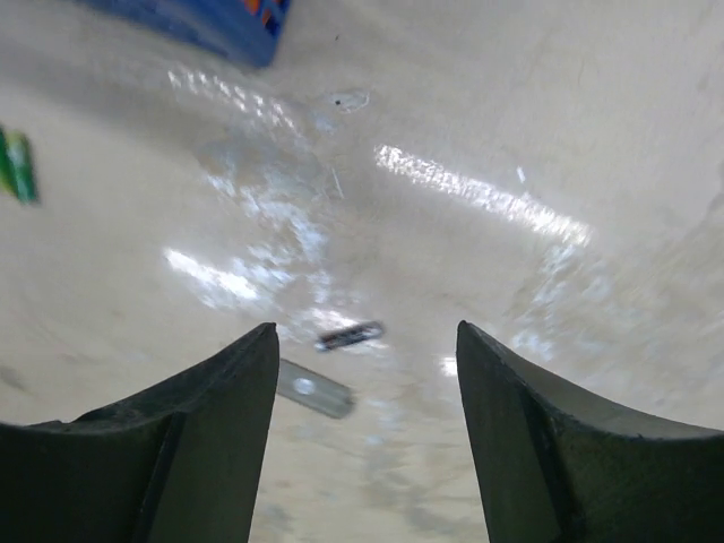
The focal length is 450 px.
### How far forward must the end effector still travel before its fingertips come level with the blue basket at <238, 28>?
13.2 cm

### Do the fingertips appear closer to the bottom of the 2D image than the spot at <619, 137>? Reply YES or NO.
YES

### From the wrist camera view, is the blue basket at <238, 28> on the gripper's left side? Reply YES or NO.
YES

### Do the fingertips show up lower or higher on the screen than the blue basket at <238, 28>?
lower

